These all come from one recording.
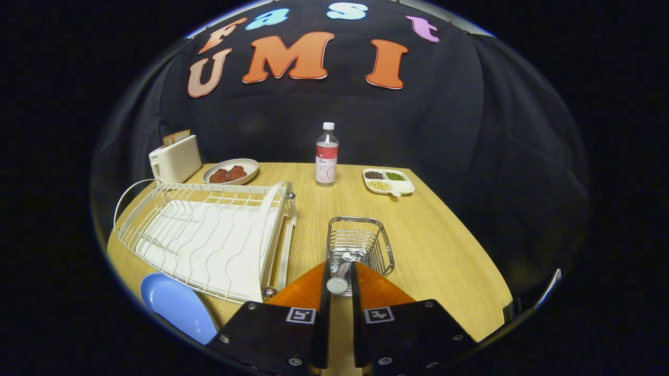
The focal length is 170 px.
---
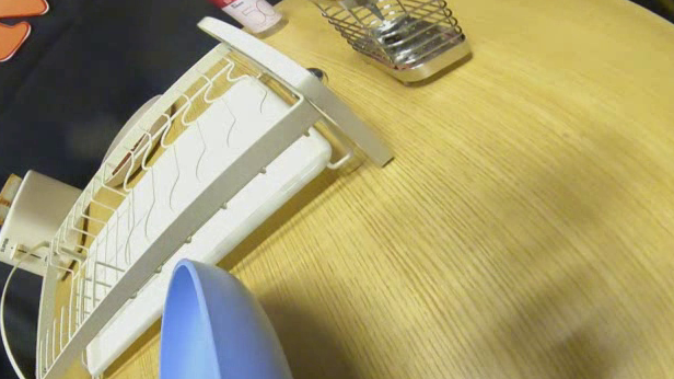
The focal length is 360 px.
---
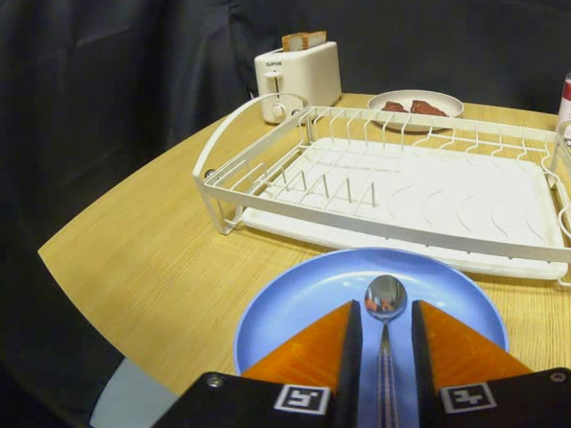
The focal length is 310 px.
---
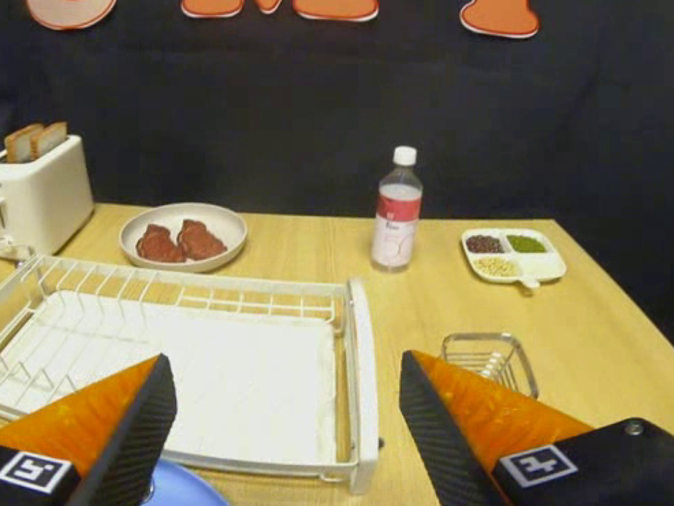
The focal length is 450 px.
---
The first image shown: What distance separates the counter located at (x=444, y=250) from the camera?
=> 0.275 metres
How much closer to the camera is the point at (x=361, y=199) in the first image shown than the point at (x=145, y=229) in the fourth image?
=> 0.230 metres
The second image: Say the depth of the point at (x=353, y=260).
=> 0.219 metres
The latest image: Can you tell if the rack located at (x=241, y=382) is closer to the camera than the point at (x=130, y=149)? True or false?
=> True
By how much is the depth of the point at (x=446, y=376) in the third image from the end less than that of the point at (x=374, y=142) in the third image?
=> 0.330 metres
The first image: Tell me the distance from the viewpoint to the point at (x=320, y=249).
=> 0.272 metres
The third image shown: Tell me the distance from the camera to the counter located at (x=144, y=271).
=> 0.344 metres
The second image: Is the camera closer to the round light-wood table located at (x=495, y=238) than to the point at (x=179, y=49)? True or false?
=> True
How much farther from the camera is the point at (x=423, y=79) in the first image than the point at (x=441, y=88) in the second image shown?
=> 0.222 metres
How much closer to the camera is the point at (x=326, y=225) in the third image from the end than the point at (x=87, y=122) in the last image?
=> 0.519 metres
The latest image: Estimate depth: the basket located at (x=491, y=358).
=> 0.450 metres
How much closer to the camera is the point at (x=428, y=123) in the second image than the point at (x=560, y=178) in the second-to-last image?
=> 0.052 metres
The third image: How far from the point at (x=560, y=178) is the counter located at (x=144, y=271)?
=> 0.561 metres
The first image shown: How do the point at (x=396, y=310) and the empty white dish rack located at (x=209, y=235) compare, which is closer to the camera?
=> The point at (x=396, y=310)
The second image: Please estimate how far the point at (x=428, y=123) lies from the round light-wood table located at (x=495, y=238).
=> 0.114 metres
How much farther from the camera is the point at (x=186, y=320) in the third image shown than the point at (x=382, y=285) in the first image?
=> 0.178 metres
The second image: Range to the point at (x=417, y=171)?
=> 0.236 metres
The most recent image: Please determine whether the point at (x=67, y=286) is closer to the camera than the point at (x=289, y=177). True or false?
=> True
